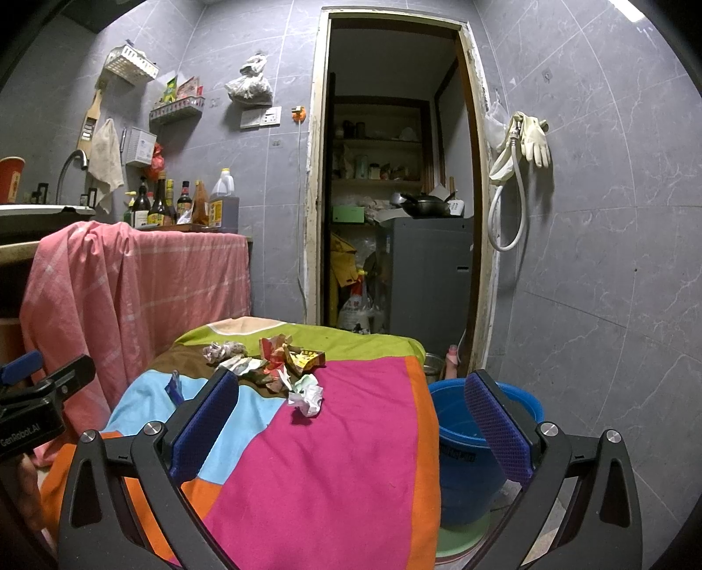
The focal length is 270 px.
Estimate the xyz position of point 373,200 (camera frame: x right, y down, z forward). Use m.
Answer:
(0.210, -0.769, 2.166)

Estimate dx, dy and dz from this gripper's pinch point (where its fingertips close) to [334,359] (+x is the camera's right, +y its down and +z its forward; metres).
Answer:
(-0.025, 0.083, 0.344)

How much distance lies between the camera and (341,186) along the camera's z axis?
2126 millimetres

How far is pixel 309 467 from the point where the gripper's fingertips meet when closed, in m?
0.167

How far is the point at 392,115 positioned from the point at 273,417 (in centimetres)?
251.2

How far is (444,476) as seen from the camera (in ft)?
1.229

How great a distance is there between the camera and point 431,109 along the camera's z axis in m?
1.908

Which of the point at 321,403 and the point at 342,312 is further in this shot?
the point at 342,312

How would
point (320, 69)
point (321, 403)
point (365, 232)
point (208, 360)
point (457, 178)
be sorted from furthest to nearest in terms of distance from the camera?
point (365, 232)
point (457, 178)
point (320, 69)
point (208, 360)
point (321, 403)

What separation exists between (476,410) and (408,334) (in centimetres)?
133.8

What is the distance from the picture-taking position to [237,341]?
48.9cm

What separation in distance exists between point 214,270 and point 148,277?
259mm

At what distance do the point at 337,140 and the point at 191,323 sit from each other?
6.732ft

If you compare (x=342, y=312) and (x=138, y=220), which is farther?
(x=342, y=312)

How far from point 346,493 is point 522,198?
101.6 cm

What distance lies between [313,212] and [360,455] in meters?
0.865

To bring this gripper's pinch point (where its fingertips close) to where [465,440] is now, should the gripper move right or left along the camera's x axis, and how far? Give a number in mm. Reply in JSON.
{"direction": "right", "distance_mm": 180}

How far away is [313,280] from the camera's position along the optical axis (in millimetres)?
1003

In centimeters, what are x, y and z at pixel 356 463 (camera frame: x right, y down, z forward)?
(0.8, 17.3, 23.2)

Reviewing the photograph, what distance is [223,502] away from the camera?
6.25 inches

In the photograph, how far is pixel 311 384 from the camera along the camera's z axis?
35.3cm

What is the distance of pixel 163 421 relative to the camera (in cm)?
25.3

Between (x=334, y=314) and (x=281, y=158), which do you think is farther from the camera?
(x=334, y=314)

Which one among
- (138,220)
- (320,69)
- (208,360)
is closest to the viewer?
(208,360)

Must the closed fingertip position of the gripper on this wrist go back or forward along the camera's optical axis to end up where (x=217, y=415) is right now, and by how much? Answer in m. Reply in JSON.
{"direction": "back", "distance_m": 0.044}

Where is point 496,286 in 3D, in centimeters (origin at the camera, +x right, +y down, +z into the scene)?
(60.2, -2.2, 97.5)

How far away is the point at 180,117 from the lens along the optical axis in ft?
2.736
